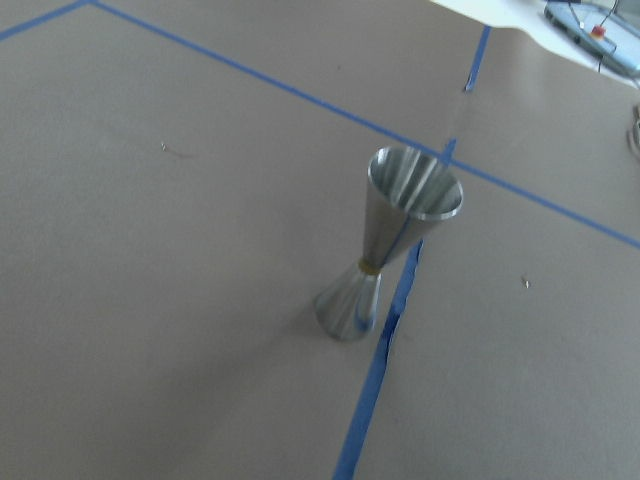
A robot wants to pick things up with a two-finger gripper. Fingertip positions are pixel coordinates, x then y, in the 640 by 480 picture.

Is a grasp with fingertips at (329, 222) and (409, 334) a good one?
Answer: No

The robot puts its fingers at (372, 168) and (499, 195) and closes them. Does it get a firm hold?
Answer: No

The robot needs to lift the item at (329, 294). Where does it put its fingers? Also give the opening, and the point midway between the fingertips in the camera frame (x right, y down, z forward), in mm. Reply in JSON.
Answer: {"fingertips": [[320, 202], [463, 222]], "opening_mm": 82, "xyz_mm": [40, -16, 248]}

